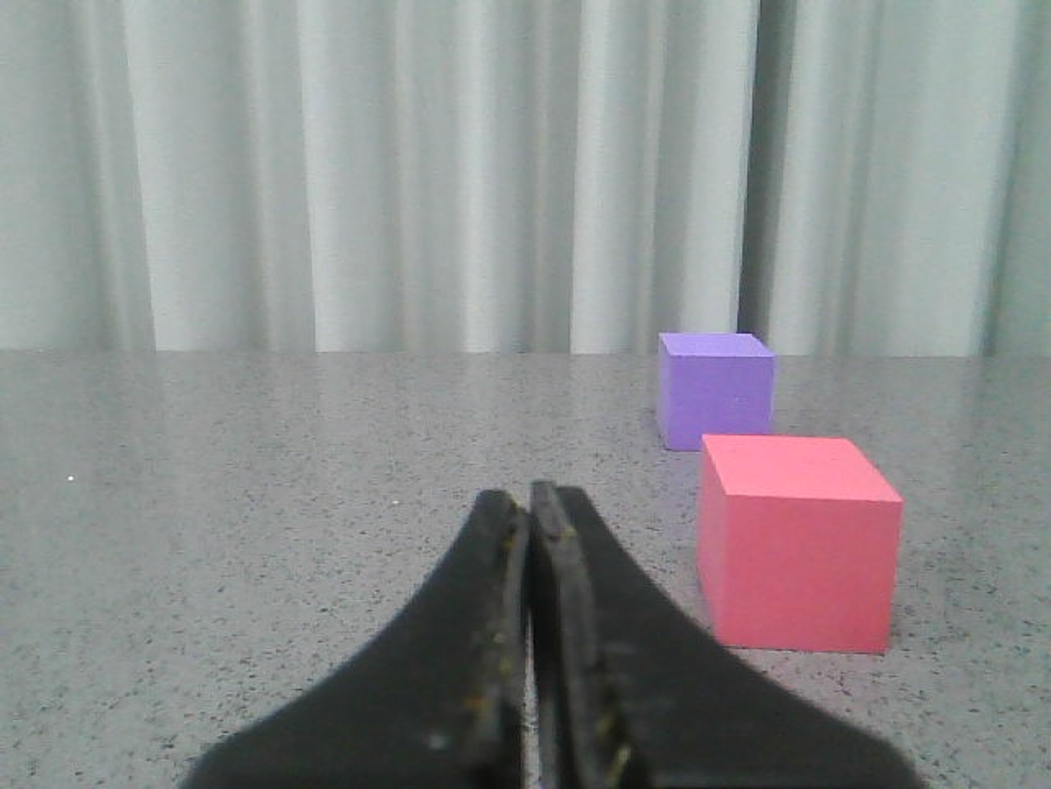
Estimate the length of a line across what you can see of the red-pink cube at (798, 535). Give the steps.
True size ≈ 8.1 cm
Edges: (794, 647), (803, 437)
Apparent size = √((803 - 794)² + (647 - 437)²) = 210 px
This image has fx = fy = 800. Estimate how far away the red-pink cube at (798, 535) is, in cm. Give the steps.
Distance = focal length × true size / apparent size = 800 × 8.1 / 210 = 30.9 cm
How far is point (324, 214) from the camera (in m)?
0.70
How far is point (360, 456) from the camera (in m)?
0.48
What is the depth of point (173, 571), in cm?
35.1
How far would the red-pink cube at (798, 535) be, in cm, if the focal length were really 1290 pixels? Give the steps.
Distance = focal length × true size / apparent size = 1290 × 8.1 / 210 = 49.8 cm
